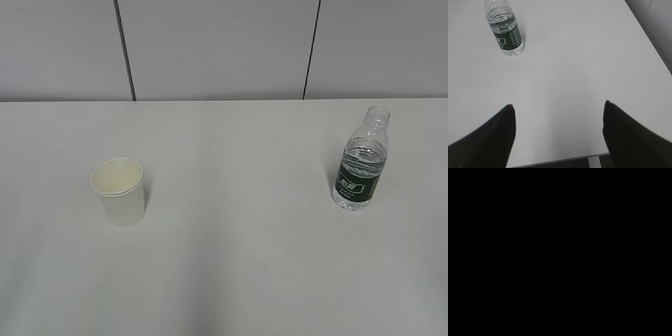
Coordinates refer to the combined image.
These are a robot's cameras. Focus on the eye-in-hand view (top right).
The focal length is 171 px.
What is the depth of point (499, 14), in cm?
35.8
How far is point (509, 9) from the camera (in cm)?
37.0
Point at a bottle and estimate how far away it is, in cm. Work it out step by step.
Location: (505, 29)
Edges: (492, 31), (516, 21)
Span in the image = √((516 - 492)² + (31 - 21)²) = 26 px
Actual span ≈ 5.8 cm
Depth = focal length × actual span / span in the image = 171 × 5.8 / 26 = 38.1 cm
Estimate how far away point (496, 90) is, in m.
0.391
